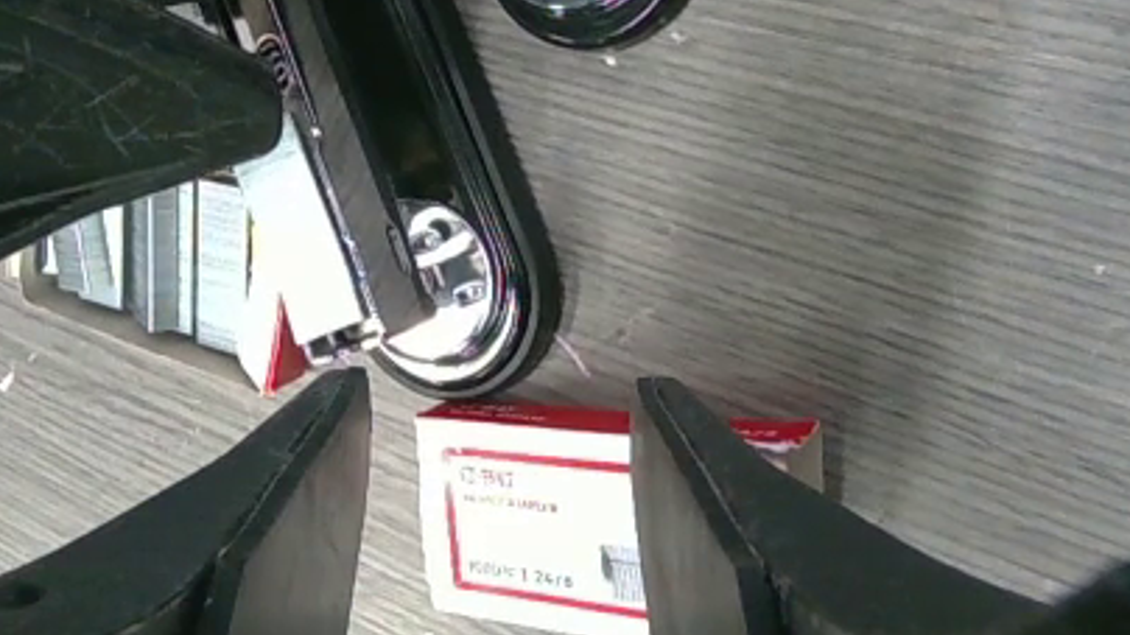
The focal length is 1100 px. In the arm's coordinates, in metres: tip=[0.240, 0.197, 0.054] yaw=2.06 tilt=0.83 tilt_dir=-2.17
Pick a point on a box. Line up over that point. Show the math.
Box: at (524, 493)
Going straight down, the gripper lands at: (618, 335)
Gap right in the image: about -0.011 m
Gap up in the image: about -0.025 m
Image right, in the arm's axes = (cos(yaw), sin(yaw)) = (cos(2.06), sin(2.06)) = (-0.470, 0.883)
Image up, in the arm's axes = (-sin(yaw), cos(yaw)) = (-0.883, -0.470)
Move = gap right * image right + gap up * image up = -0.011 * (-0.470, 0.883) + (-0.025) * (-0.883, -0.470) = (0.027, 0.002) m
New position = tip + move = (0.240, 0.197) + (0.027, 0.002) = (0.267, 0.199) m
Distance to move = sqrt(0.027^2 + 0.002^2) = 0.027 m
Lined up before moving (within 0.02 m)? 0.027 >= 0.02, so no
